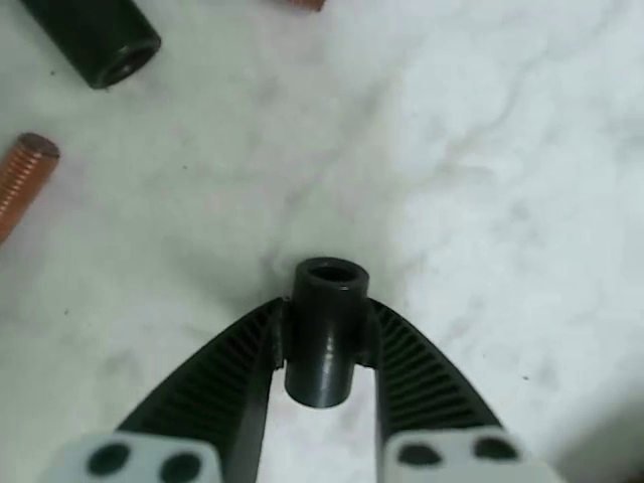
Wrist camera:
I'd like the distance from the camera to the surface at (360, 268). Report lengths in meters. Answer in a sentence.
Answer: The camera sees the surface at (360, 268) at a depth of 0.109 meters.
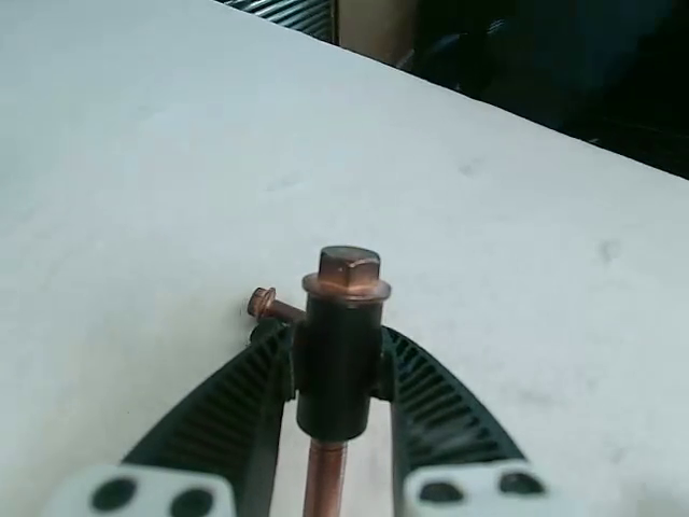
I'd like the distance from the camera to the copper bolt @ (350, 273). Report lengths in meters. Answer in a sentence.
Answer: The camera sees the copper bolt @ (350, 273) at a depth of 0.113 meters.
